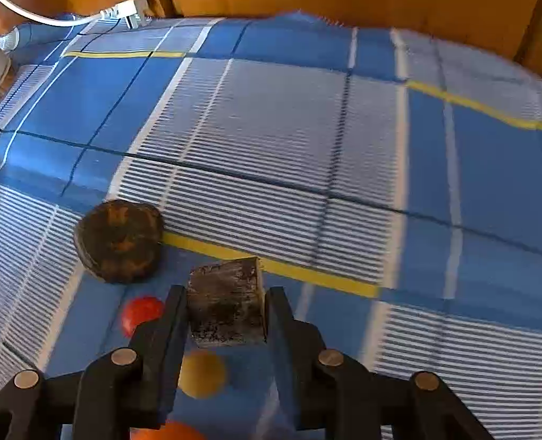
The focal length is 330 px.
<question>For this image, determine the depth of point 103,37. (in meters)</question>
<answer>0.279 meters, roughly.</answer>
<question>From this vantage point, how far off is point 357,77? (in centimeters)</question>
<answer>22.1 centimeters, roughly.</answer>
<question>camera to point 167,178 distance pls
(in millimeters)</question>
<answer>Depth: 195 millimeters.</answer>
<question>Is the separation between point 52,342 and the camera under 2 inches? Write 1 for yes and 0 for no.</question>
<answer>0</answer>
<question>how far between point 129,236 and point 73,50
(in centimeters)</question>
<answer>Approximately 26.6 centimeters.</answer>
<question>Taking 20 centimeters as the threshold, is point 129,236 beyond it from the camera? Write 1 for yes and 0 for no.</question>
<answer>0</answer>
